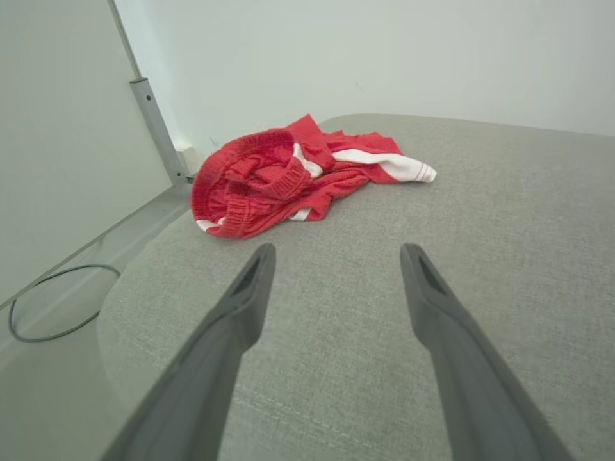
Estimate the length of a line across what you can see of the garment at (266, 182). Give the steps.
Actual size ≈ 23.2 cm
Opposite edges: (191, 208), (393, 140)
Size in pixels = √((393 - 191)² + (208 - 140)²) = 213 px
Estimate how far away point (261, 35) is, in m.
0.653
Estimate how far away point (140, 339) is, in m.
0.239
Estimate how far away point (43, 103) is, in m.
0.573
